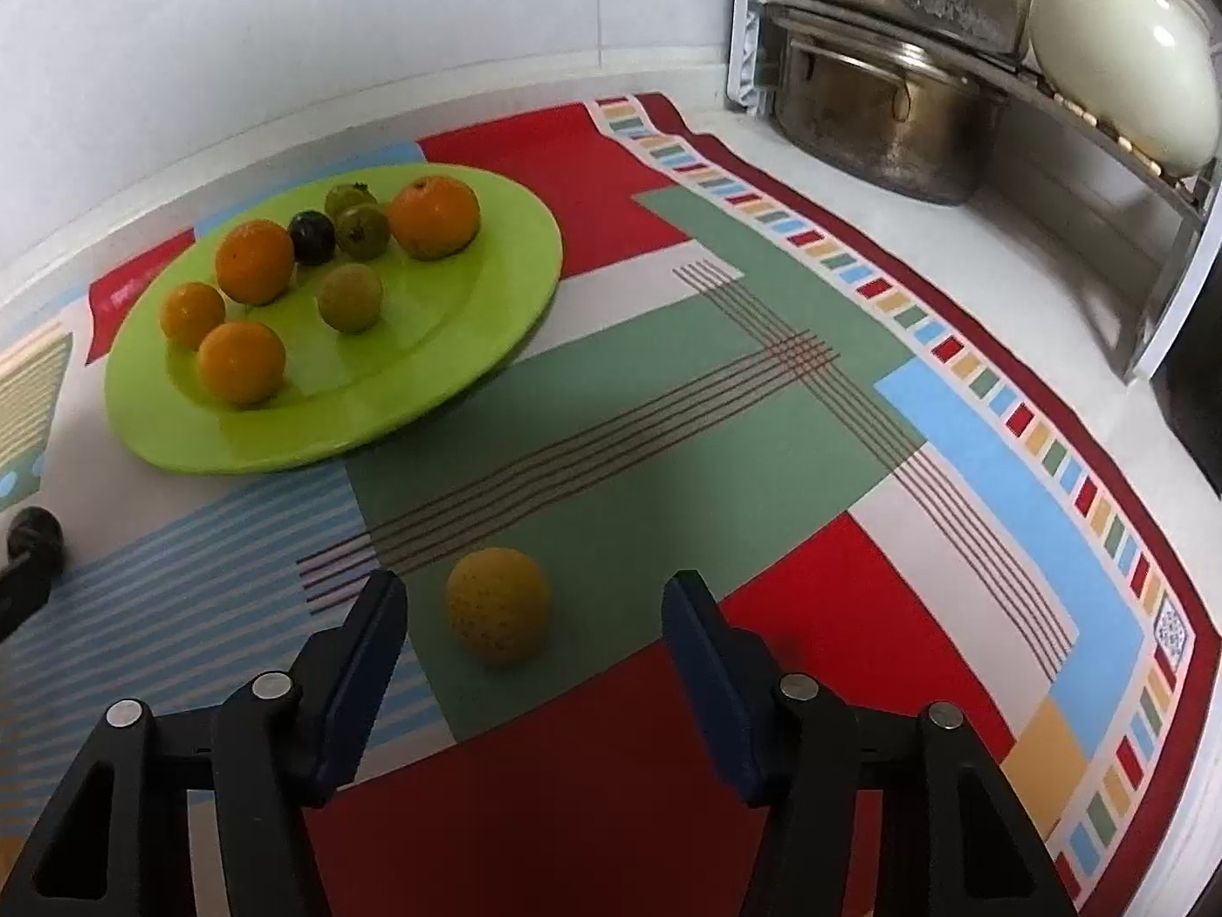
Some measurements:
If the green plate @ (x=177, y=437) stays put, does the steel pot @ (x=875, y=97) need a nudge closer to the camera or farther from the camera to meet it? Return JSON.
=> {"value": "closer"}
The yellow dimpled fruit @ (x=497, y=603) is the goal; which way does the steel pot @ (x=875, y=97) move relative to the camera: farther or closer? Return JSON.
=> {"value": "closer"}
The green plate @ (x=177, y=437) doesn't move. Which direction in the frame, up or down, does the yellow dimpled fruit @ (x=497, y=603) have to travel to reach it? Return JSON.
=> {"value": "up"}
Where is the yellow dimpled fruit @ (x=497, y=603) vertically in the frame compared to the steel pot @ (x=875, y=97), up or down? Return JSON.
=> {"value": "down"}
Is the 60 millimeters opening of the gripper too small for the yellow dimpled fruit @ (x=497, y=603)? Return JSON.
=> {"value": false}
